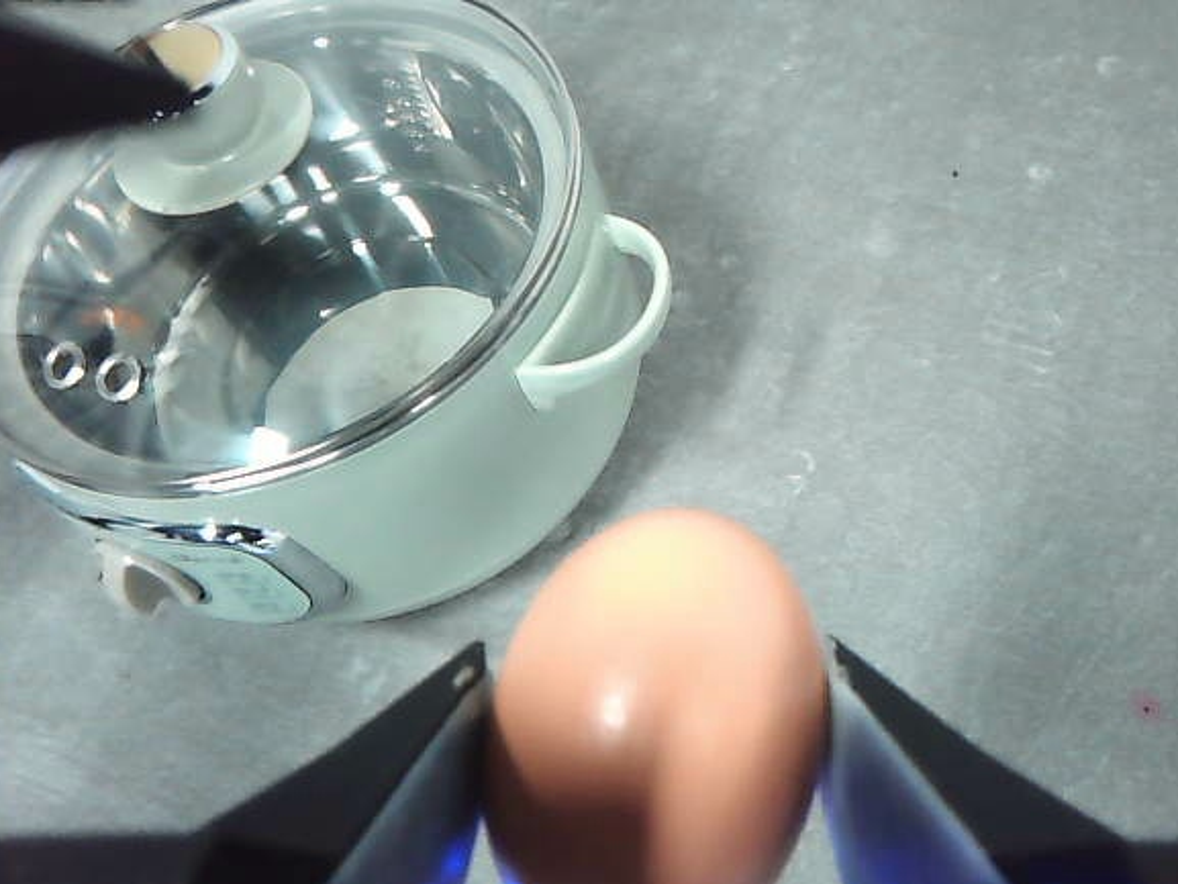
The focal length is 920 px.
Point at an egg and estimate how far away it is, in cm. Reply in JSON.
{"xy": [658, 746], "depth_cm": 9.9}
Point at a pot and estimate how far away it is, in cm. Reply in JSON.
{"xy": [321, 327], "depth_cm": 45.8}
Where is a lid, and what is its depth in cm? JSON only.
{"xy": [239, 284], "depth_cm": 43.5}
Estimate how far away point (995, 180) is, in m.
0.47
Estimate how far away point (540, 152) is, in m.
0.34
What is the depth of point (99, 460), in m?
0.30
